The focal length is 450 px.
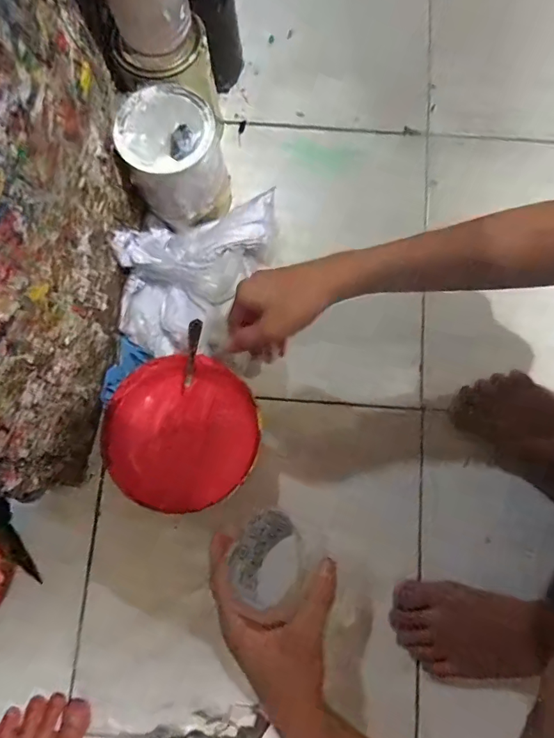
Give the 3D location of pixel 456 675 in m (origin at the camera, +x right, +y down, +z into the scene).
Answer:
(0.203, 0.346, 0.496)

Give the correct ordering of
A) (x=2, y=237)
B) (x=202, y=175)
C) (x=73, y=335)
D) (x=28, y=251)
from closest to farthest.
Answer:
(x=2, y=237) → (x=28, y=251) → (x=73, y=335) → (x=202, y=175)

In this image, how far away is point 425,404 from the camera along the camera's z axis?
56.8 cm

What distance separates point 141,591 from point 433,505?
1.202ft

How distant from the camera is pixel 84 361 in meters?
0.496

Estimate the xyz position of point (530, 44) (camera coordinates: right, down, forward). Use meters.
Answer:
(0.426, -0.545, 0.738)

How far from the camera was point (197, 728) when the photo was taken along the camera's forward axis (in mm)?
511

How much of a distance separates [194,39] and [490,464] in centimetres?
60.8

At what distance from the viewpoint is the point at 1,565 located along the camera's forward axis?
18.58 inches

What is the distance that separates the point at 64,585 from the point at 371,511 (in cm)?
39.5

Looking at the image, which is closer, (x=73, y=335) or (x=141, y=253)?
(x=73, y=335)

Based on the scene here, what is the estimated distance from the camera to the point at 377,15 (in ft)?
2.719

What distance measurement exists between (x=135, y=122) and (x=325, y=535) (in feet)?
1.746

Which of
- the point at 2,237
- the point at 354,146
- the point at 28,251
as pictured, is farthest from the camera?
the point at 354,146

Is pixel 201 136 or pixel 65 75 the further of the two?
pixel 201 136

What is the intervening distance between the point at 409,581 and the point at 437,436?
0.584 feet

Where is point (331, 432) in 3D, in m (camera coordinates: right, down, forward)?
(0.071, 0.082, 0.571)

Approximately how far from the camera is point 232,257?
0.550 metres

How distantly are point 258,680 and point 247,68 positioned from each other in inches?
30.05

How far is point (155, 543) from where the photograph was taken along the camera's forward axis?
54.6 cm

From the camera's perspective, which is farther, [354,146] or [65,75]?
[354,146]

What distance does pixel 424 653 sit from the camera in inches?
19.92

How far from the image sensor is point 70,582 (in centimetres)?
56.5
